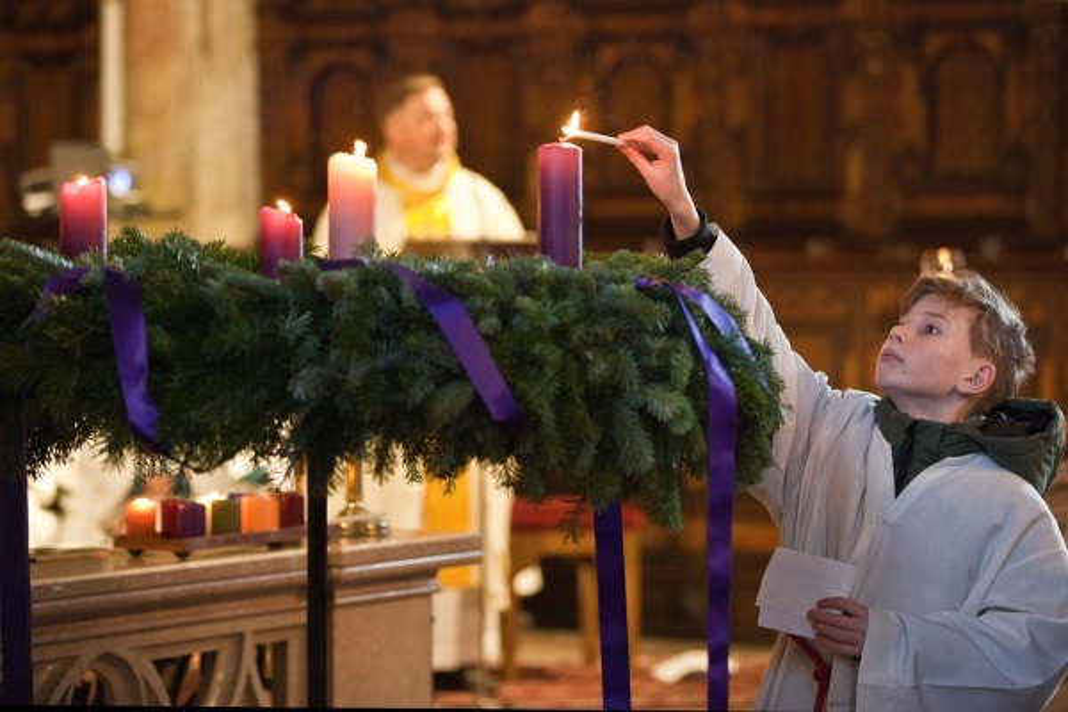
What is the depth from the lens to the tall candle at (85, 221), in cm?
450.8
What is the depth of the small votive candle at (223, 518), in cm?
654.3
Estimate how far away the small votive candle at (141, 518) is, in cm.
638.9
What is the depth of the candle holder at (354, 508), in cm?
713.9
